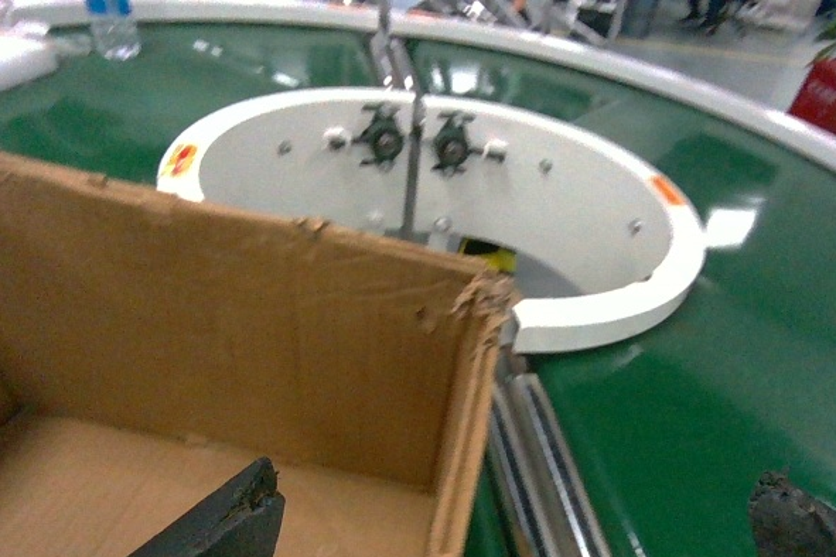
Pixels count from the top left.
Vertical direction in the photo, the steel seam strip to the box @ (214, 325): up.
direction to move the steel seam strip to reach the box @ (214, 325), left or right: left
